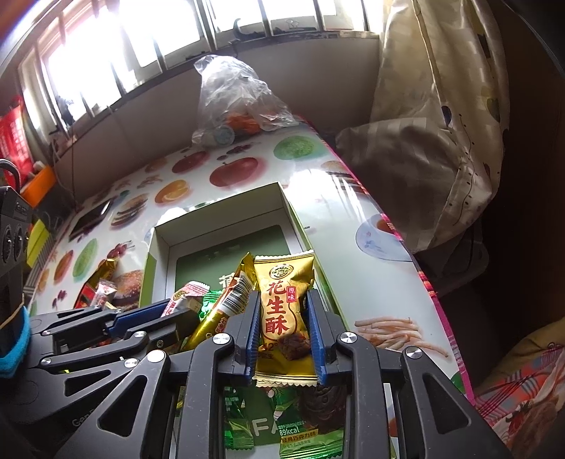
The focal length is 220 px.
quick q: the point at (372, 206) farther from cam than the point at (129, 97)? (yes/no) -> no
quick q: the point at (248, 292) farther from cam than the point at (346, 280)? (yes/no) -> no
quick q: the point at (145, 151) farther from cam than the point at (184, 323)? (yes/no) -> yes
Give an estimate of the distance between the point at (184, 323) and the point at (129, 97). -> 62.5 cm
What is the distance between the point at (248, 292) and the point at (372, 206), measured point to point? -> 16.0 cm
Could you estimate how far the point at (285, 105) is from the camera? -> 37.2 cm
